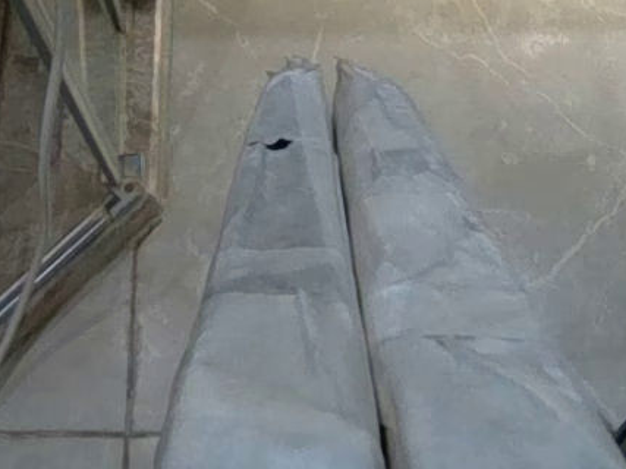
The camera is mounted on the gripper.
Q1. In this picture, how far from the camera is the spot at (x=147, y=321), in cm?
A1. About 72.7 cm.

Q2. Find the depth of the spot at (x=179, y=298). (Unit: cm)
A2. About 73.7 cm.

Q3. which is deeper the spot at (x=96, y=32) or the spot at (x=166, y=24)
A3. The spot at (x=166, y=24).

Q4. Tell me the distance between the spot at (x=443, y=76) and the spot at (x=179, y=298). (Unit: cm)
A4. About 27.7 cm.

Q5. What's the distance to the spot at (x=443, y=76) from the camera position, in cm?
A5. About 77.8 cm.

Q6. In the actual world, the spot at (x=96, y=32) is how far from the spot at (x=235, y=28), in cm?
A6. About 15.2 cm.

